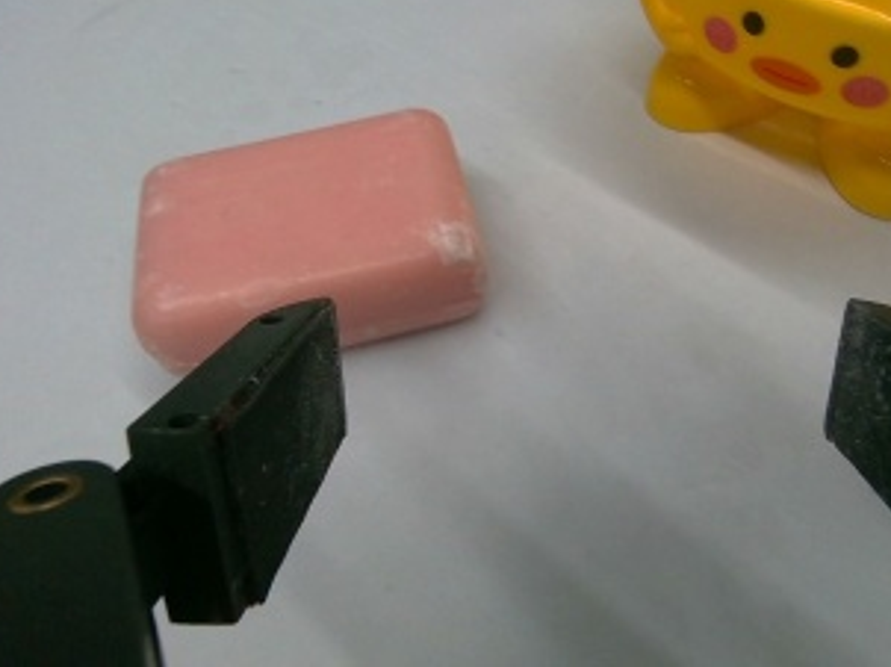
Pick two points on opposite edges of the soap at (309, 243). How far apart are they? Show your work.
Real size: about 7.5 cm
Opposite edges: (133, 281), (474, 208)
Size in the image = sqrt((474 - 133)^2 + (281 - 208)^2) = 349 px
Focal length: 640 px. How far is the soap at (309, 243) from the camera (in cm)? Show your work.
Depth = focal length * real size / size in the image = 640 * 7.5 / 349 = 13.8 cm
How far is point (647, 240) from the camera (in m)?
0.172
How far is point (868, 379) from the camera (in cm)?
8.9
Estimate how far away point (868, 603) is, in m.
0.125
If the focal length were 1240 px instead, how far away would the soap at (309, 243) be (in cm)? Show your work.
Depth = focal length * real size / size in the image = 1240 * 7.5 / 349 = 26.6 cm
